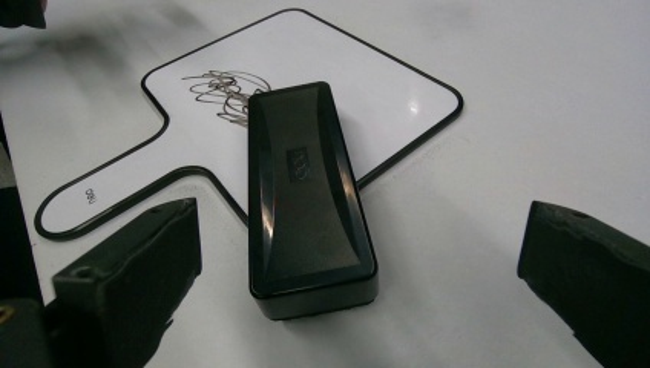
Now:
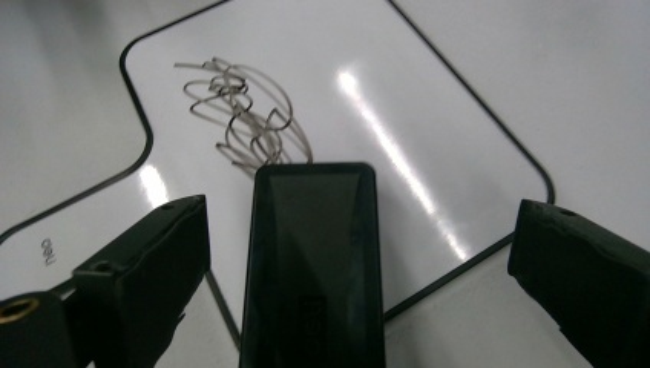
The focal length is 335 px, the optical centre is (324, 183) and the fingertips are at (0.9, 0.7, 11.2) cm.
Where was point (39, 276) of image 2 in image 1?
[84, 211]
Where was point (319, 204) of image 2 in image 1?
[294, 105]
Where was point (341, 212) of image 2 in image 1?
[309, 106]
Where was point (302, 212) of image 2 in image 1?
[283, 111]
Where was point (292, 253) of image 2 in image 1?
[278, 131]
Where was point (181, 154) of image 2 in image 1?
[191, 124]
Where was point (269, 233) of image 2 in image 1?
[261, 125]
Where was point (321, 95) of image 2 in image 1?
[289, 76]
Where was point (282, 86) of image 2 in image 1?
[261, 77]
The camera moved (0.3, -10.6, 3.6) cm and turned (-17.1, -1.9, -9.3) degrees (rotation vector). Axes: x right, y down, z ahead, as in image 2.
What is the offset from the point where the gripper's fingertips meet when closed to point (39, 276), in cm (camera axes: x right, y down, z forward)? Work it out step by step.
Match in image 1: (84, 211)
Lens distortion: small
With the camera's turn undone = (84, 211) rotated by (17.1, 1.9, 9.3) degrees = (99, 71)
Parallax in y = 71 - 276 = -205 px
Pixels from centre = 71 - 183 = -112 px
Depth = (focal length * move down - pixels from centre * move ahead) / parallax = (335 * (-10.6) - (-112) * 3.6) / (-205) = (-3551 - (-403.2)) / (-205) = -3147.8 / (-205) = 15.4 cm
Right of the camera ~ -13.3 cm
Down from the camera ~ 4.3 cm
From the fingertips = (right, down, depth) - fingertips = (-13.3, 4.3, 15.4) - (0.9, 0.7, 11.2) = (-14.2, 3.6, 4.2) cm
Between the fingers? no
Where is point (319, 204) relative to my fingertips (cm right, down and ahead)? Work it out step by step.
Match in image 1: (294, 105)
Lens distortion: small
With the camera's turn undone = (294, 105) rotated by (17.1, 1.9, 9.3) degrees = (326, -15)
Parallax in y = -15 - 204 = -219 px
Pixels from centre = -15 - 183 = -198 px
Depth = (focal length * move down - pixels from centre * move ahead) / parallax = (335 * (-10.6) - (-198) * 3.6) / (-219) = (-3551 - (-712.8)) / (-219) = -2838.2 / (-219) = 13.0 cm
Right of the camera = (x - centre x) * depth / focal length = (319 - 324) * 13.0 / 335 = -0.2 cm
Down from the camera = (y - centre y) * depth / focal length = (204 - 183) * 13.0 / 335 = 0.8 cm
From the fingertips = (right, down, depth) - fingertips = (-0.2, 0.8, 13.0) - (0.9, 0.7, 11.2) = (-1.1, 0.1, 1.8) cm
Between the fingers? no
